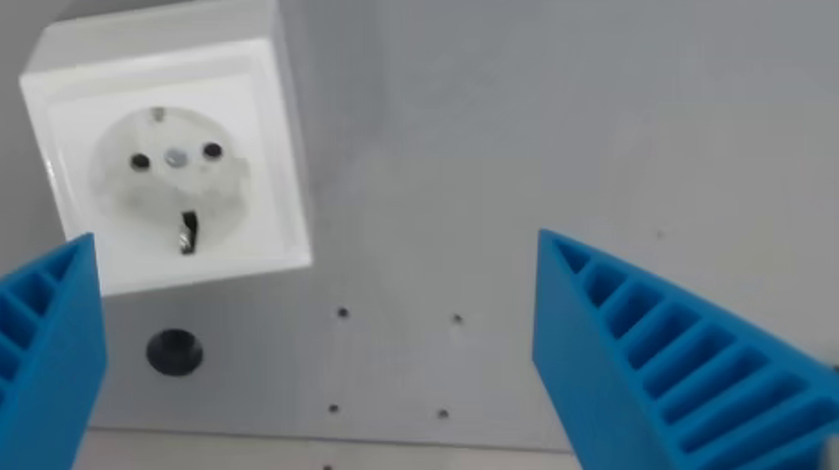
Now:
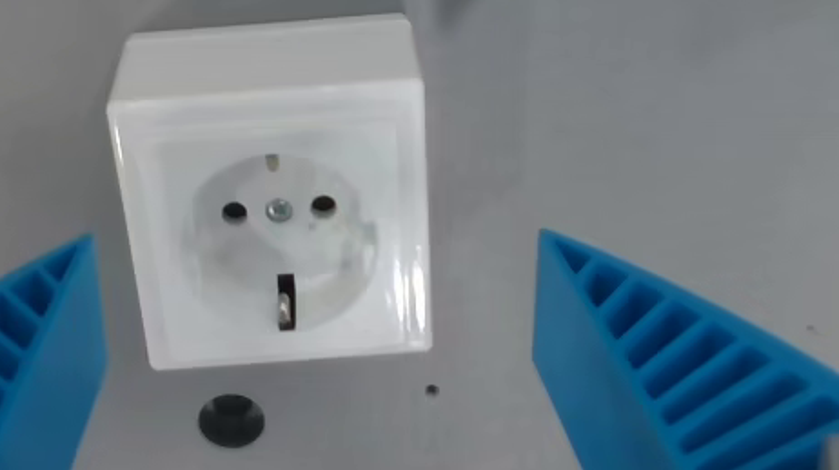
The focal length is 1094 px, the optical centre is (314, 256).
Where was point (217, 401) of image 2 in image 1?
[162, 337]
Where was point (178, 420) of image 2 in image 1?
[129, 355]
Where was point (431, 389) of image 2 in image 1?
[342, 312]
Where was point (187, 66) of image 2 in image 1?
[89, 44]
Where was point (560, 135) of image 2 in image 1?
[419, 82]
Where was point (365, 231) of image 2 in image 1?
[240, 167]
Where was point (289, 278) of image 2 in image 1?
[192, 215]
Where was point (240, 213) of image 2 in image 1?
[145, 162]
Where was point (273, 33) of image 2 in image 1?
[164, 14]
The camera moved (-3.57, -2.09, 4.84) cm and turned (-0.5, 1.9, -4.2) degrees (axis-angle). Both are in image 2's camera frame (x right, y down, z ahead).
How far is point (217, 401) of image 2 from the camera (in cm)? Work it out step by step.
In image 1: (162, 337)
Lens distortion: small
With the camera's turn undone = (162, 337) rotated by (0.5, -1.9, 4.2) degrees = (120, 315)
Parallax in x = 120 - 217 = -97 px
Pixels from centre = 120 - 314 = -194 px
Depth = (focal length × move right - pixels from centre × move ahead) / parallax = (1094 × (-3.57) - (-194) × 4.84) / (-97) = (-3905.58 - (-938.96)) / (-97) = -2966.62 / (-97) = 30.6 cm
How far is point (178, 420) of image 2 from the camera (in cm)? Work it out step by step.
In image 1: (129, 355)
Lens distortion: small
With the camera's turn undone = (129, 355) rotated by (0.5, -1.9, 4.2) degrees = (85, 331)
Parallax in x = 85 - 178 = -93 px
Pixels from centre = 85 - 314 = -229 px
Depth = (focal length × move right - pixels from centre × move ahead) / parallax = (1094 × (-3.57) - (-229) × 4.84) / (-93) = (-3905.58 - (-1108.36)) / (-93) = -2797.22 / (-93) = 30.1 cm
